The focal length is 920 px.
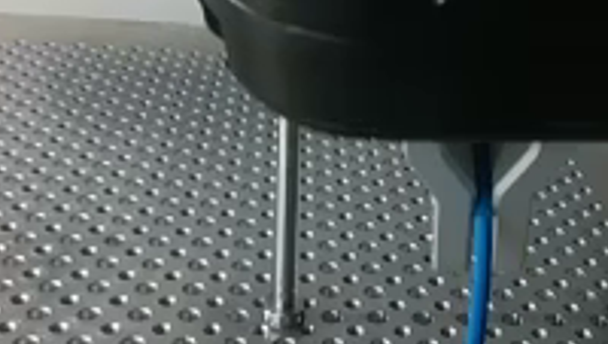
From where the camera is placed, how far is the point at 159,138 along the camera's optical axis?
1.821 feet

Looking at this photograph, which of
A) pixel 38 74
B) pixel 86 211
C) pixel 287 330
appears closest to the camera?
pixel 287 330

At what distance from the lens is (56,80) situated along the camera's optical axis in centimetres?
62.7

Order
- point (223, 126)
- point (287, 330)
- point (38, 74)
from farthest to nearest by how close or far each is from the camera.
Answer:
point (38, 74) → point (223, 126) → point (287, 330)

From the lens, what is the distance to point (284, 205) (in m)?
0.369

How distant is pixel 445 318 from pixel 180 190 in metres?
0.170

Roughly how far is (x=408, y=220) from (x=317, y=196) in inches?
2.07

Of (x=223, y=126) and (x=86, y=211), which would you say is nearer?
(x=86, y=211)

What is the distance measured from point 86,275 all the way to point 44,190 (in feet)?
0.289

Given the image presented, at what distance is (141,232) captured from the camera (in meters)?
0.460

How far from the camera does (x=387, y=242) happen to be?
1.490 feet

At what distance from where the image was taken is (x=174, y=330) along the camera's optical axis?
1.265 ft

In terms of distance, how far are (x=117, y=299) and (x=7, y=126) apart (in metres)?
0.196

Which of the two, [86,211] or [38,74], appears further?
[38,74]

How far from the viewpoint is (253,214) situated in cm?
47.6

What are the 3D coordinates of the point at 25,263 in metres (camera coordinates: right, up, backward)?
(-0.123, -0.041, -0.427)

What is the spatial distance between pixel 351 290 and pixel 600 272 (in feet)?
0.407

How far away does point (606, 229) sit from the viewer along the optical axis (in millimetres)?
476

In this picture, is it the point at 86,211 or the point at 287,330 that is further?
the point at 86,211

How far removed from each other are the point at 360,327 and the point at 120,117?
0.826 feet

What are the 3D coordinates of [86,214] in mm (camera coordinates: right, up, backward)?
(-106, -21, -470)

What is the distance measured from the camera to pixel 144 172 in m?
0.513

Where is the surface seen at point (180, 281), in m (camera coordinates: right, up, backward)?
(-0.054, -0.049, -0.417)
